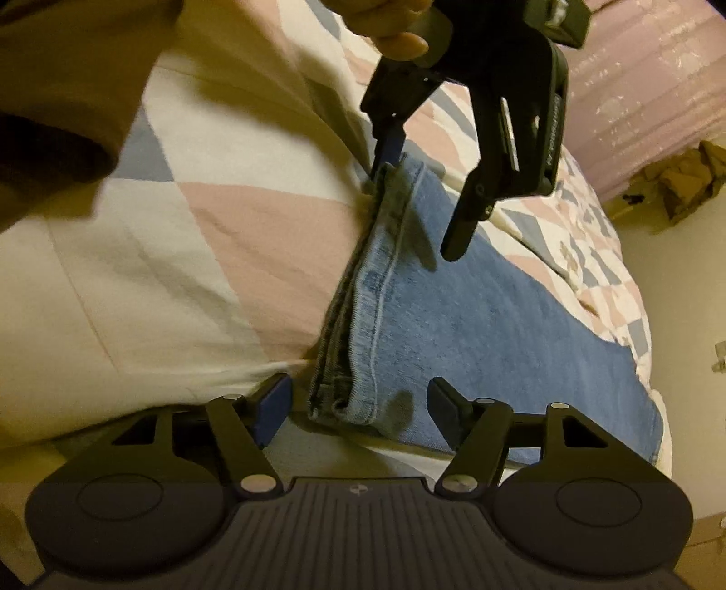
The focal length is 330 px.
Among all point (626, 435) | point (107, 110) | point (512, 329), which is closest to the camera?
point (107, 110)

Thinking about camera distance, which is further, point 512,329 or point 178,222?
point 512,329

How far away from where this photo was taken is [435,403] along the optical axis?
121mm

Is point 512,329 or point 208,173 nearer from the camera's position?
point 208,173

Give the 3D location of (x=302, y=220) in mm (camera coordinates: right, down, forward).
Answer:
(-26, -40, 150)

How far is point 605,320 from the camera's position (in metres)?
0.593

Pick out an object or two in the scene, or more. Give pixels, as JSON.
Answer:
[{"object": "brown sleeve", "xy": [68, 81]}]

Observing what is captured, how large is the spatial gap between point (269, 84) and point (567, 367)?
0.348 meters

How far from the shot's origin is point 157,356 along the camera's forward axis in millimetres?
98

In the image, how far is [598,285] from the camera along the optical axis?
24.95 inches

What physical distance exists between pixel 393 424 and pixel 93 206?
0.155 metres

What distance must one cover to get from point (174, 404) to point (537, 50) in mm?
203

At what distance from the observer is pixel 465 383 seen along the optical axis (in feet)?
0.640

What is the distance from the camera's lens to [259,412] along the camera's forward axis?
9.1 centimetres

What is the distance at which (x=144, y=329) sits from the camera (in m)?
0.098

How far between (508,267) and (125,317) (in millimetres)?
275

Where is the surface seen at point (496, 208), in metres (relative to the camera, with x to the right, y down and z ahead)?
(0.155, -0.112, 0.353)

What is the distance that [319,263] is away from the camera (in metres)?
0.151
